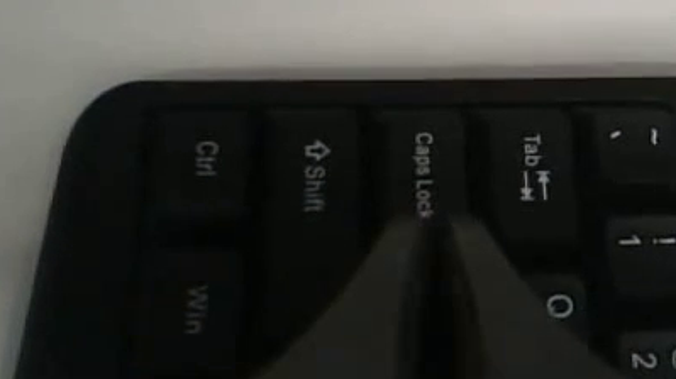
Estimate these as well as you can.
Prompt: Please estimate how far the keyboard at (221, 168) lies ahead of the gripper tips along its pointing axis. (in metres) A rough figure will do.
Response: 0.03 metres.

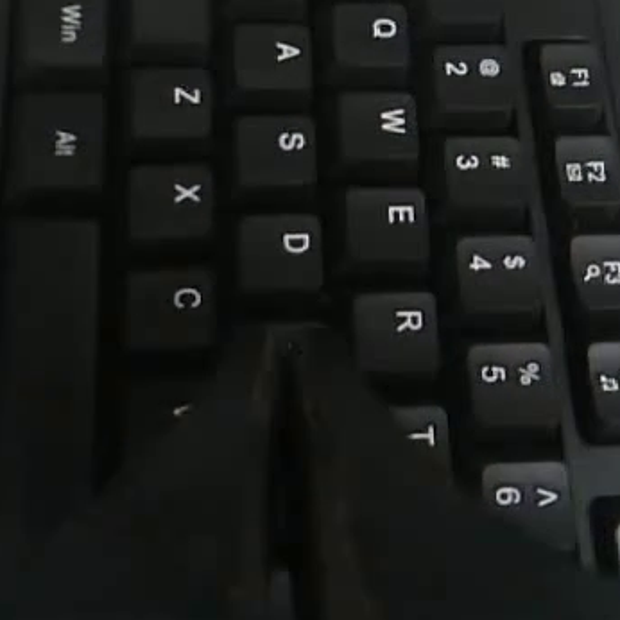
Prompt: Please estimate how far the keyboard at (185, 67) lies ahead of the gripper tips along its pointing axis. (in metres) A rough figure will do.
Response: 0.06 metres.

